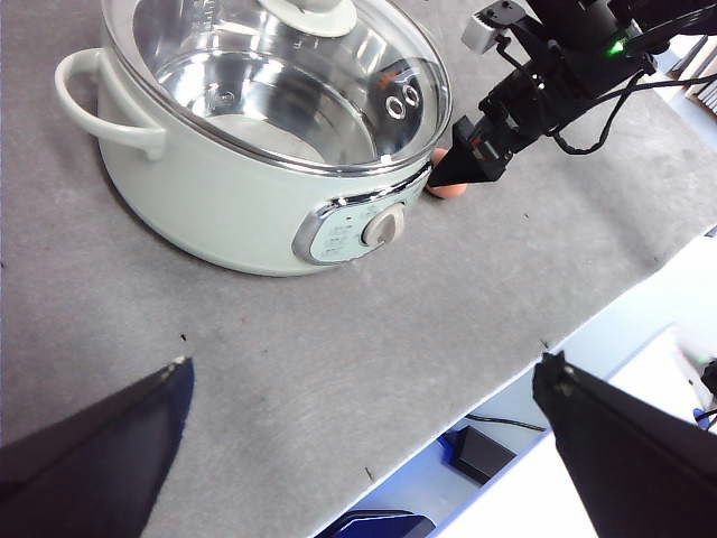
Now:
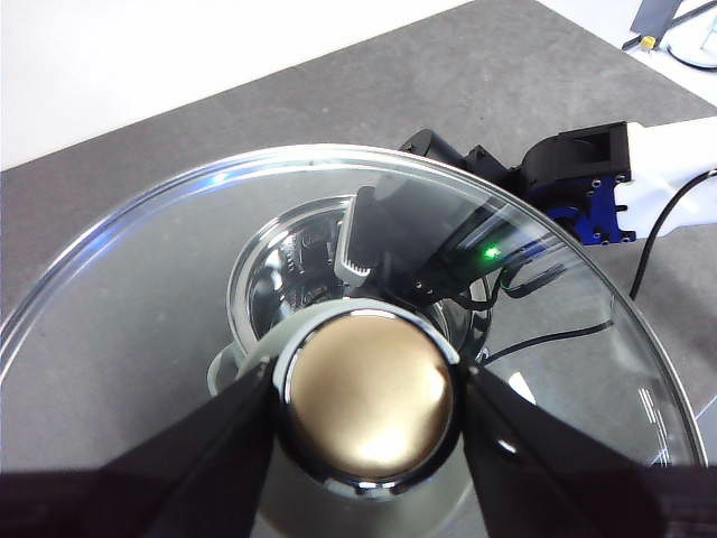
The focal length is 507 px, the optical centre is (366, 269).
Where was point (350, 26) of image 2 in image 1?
out of view
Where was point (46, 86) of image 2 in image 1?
out of view
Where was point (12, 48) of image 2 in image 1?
out of view
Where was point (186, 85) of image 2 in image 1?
out of view
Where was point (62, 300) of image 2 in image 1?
out of view
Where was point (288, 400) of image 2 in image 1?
moved
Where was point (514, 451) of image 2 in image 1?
on the gripper
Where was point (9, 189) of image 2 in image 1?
out of view
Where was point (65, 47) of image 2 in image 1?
out of view
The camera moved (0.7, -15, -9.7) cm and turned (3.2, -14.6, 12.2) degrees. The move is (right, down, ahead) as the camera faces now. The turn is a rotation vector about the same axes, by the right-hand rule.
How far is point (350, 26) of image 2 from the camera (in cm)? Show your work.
Match in image 1: out of view, so can't triangulate
Depth by eye ≈ 88.6 cm
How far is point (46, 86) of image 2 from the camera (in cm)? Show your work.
Match in image 1: out of view, so can't triangulate
Depth by eye ≈ 64.0 cm
